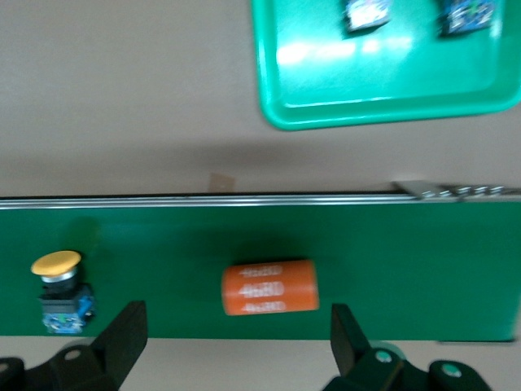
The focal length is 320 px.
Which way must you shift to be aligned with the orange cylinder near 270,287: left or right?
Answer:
To grasp the orange cylinder near 270,287, the jaws have to slide right.
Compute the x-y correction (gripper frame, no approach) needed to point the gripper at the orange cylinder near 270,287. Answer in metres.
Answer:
The alignment correction needed for the orange cylinder near 270,287 in the gripper frame is 0.019 m to the right and 0.033 m down.
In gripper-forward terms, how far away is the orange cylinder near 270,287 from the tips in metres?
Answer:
Along the gripper's pointing direction, the orange cylinder near 270,287 lies ahead of the fingertips by 0.111 m.
